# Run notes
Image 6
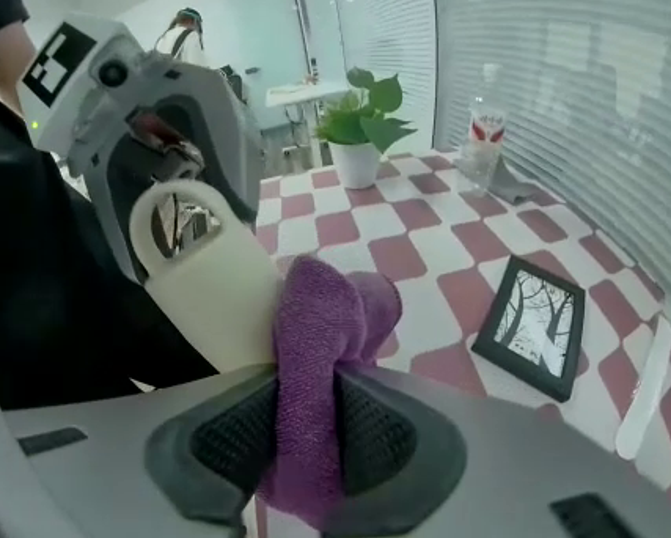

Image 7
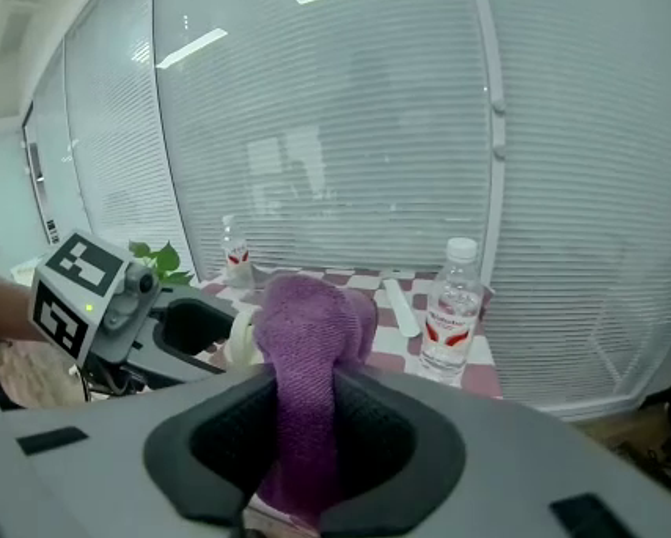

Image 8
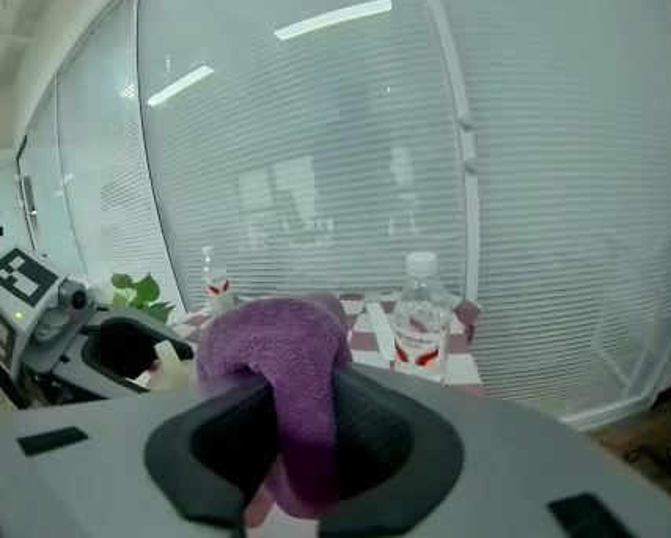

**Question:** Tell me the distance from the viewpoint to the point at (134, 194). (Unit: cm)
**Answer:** 81.5 cm

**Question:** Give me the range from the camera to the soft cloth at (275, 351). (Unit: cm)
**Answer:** 9.2 cm

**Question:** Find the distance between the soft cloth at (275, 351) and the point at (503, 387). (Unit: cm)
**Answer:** 94.6 cm

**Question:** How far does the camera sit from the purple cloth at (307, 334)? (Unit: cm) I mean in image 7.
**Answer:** 10.0 cm

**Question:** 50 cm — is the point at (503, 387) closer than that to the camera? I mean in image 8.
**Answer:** no

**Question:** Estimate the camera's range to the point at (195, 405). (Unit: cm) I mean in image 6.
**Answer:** 6.2 cm

